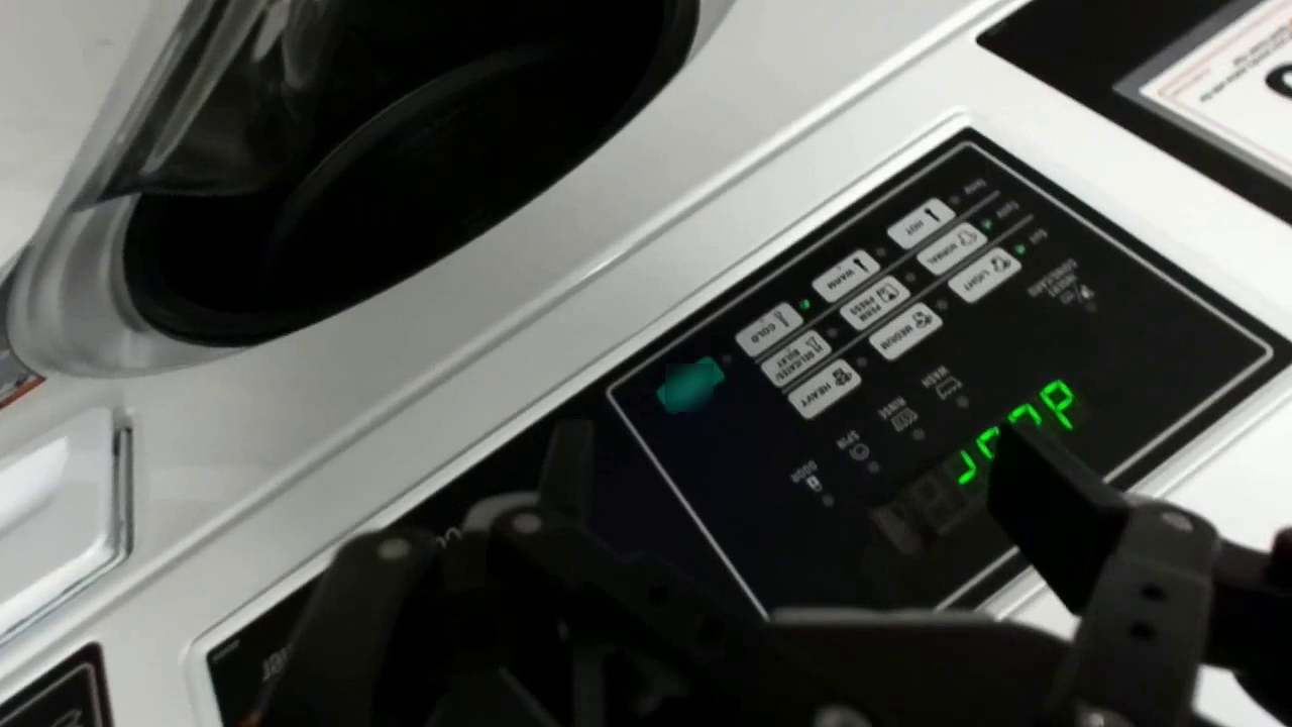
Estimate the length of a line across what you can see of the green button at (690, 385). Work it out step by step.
Real size ≈ 2.4 cm
Opposite edges: (656, 394), (724, 377)
Apparent size = sqrt((724 - 656)^2 + (394 - 377)^2) = 70 px
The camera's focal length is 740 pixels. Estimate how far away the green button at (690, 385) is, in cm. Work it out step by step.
Distance from the camera = focal length * real size / apparent size = 740 * 2.4 / 70 = 25.4 cm
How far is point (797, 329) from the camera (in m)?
0.259
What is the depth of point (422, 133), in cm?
72.3
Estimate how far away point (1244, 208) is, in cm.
24.2
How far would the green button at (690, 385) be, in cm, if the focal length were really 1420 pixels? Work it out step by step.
Distance from the camera = focal length * real size / apparent size = 1420 * 2.4 / 70 = 48.7 cm
